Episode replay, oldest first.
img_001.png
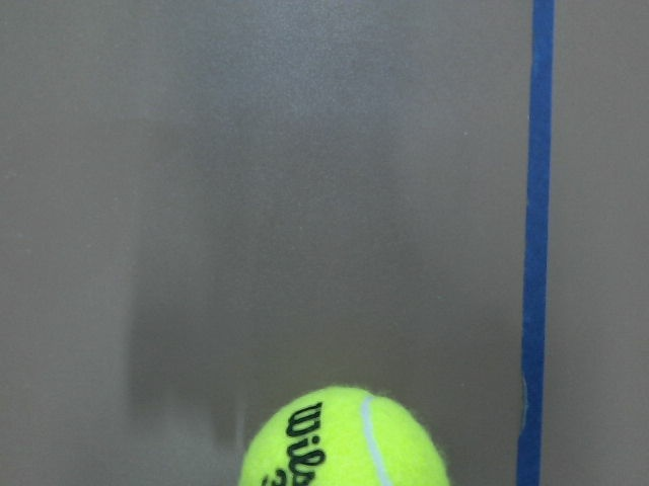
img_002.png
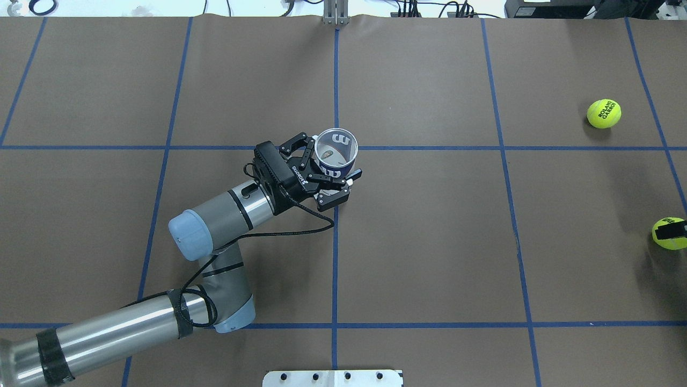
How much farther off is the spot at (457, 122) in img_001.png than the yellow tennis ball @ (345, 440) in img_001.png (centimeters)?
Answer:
Around 7.1 cm
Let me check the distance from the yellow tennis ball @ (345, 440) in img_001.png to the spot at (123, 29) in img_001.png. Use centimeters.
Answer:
Around 18.2 cm
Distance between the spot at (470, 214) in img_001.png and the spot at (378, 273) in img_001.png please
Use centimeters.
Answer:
Around 4.7 cm
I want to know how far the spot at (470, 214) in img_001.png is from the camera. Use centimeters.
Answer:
Around 20.1 cm
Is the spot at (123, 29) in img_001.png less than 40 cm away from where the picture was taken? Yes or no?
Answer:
Yes
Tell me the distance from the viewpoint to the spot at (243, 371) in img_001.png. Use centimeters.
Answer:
Around 19.0 cm
